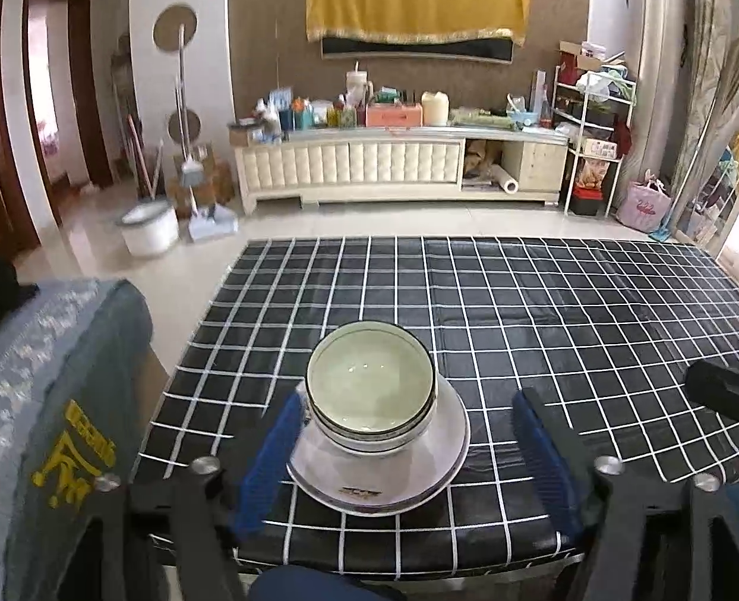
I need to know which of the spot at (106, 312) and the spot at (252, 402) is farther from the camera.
It would be the spot at (106, 312).
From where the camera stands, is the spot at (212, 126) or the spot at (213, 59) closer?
The nearer one is the spot at (213, 59).
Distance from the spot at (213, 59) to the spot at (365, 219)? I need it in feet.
Approximately 4 ft.
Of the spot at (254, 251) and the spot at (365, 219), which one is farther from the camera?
The farther one is the spot at (365, 219).
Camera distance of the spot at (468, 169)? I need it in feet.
Around 6 ft.
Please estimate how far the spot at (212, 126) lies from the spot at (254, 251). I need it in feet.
That's roughly 5 ft.
